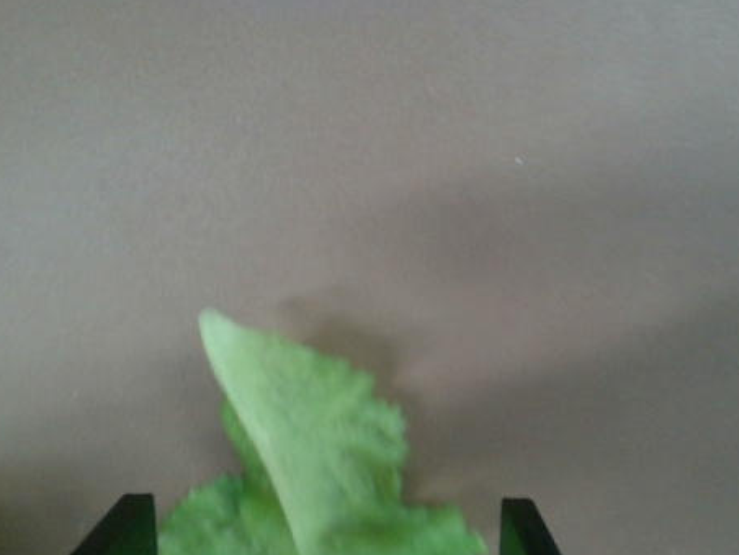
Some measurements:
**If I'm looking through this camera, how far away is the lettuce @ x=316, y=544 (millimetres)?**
About 185 millimetres

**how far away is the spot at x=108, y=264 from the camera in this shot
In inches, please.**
About 7.8 inches

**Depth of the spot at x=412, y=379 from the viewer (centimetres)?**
About 20.3 centimetres

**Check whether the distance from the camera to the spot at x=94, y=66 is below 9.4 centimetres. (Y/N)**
N

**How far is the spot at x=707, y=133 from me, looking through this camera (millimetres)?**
About 194 millimetres

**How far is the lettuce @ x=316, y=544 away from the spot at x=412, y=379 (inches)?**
About 2.3 inches

